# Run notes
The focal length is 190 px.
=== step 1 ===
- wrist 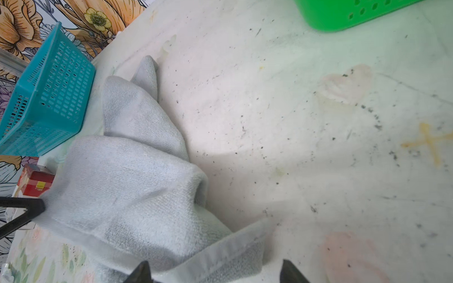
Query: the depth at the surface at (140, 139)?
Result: The surface at (140, 139) sits 24cm from the camera.
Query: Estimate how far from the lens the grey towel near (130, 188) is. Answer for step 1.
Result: The camera is separated from the grey towel near (130, 188) by 21cm.
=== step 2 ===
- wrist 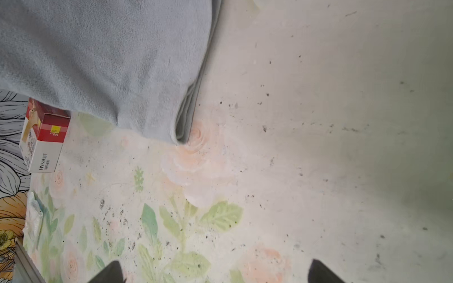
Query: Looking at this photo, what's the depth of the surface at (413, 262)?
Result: From the viewpoint of this photo, the surface at (413, 262) is 13cm away.
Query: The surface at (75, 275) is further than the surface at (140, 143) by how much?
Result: The distance from the camera to the surface at (75, 275) exceeds that to the surface at (140, 143) by 5cm.
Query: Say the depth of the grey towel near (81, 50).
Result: The camera is separated from the grey towel near (81, 50) by 24cm.
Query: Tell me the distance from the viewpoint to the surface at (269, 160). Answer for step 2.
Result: The estimated depth of the surface at (269, 160) from the camera is 18cm.
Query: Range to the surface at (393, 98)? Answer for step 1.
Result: Looking through the camera, the surface at (393, 98) is about 15cm away.
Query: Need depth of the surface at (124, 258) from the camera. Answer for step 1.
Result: Seen from the camera, the surface at (124, 258) lies at a depth of 15cm.
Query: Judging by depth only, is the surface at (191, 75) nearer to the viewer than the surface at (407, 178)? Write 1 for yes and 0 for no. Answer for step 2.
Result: 0
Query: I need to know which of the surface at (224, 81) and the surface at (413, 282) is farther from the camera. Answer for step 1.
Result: Depth comparison of the surface at (224, 81) and the surface at (413, 282): the farther is the surface at (224, 81).
